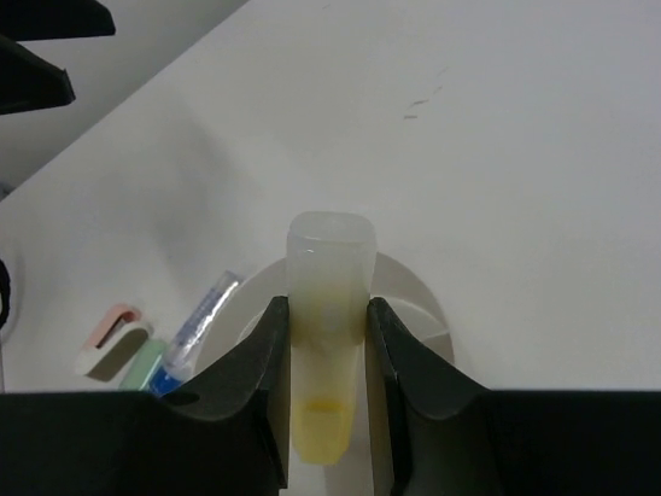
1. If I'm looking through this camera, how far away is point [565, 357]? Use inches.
Somewhere near 11.0 inches.
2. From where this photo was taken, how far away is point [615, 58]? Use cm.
36.2 centimetres or so.
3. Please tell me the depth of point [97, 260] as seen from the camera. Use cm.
Estimated at 50.3 centimetres.
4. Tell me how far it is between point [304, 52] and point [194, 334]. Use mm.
Just about 334 millimetres.
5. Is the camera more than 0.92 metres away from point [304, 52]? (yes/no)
No.
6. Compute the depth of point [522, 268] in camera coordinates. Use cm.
That's 31.4 centimetres.
